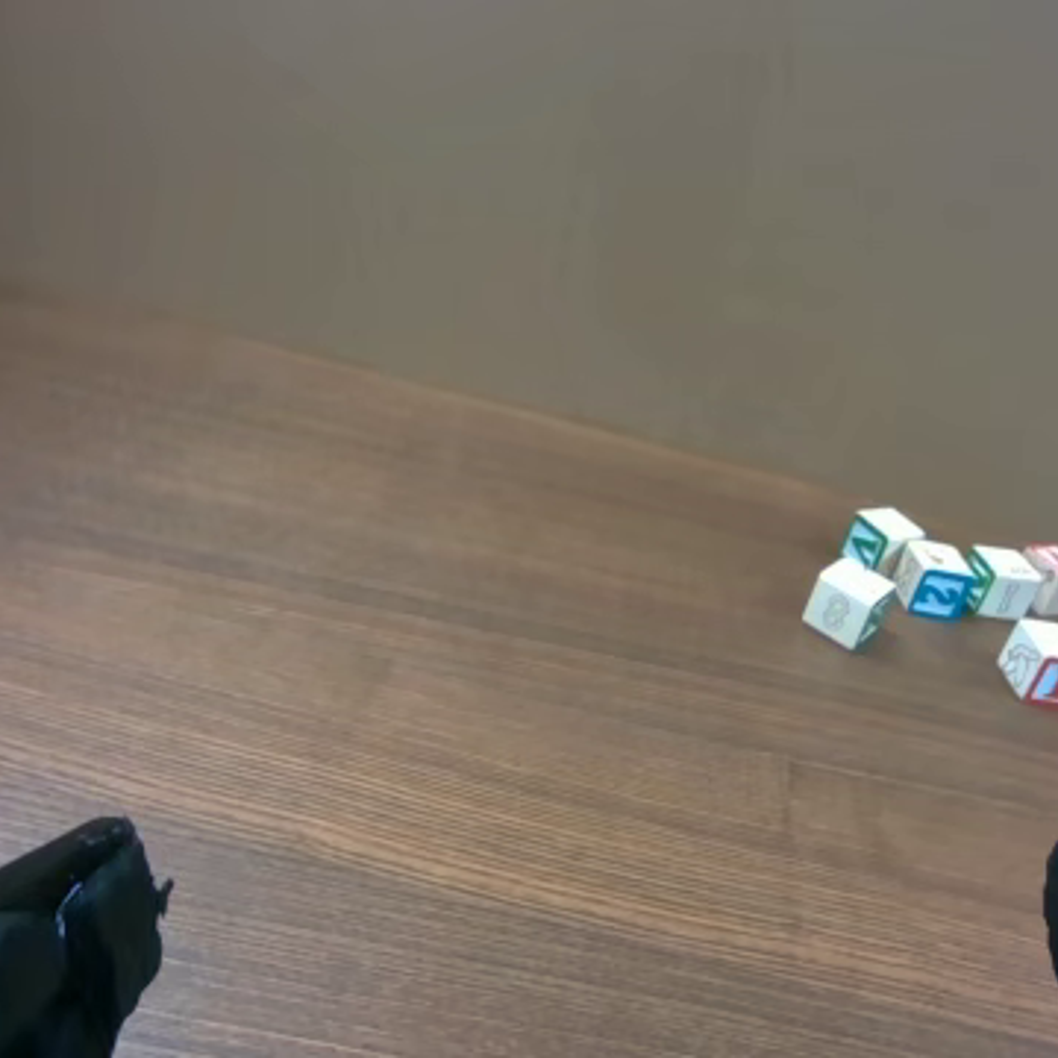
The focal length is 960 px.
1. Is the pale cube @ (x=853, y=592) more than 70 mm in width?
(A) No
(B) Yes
(A) No
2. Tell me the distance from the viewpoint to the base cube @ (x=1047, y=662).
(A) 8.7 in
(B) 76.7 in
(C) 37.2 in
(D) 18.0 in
(D) 18.0 in
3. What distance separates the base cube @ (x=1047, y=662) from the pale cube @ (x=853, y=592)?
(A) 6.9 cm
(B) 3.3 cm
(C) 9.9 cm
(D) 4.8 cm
(C) 9.9 cm
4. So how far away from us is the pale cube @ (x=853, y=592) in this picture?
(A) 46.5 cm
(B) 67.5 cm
(A) 46.5 cm
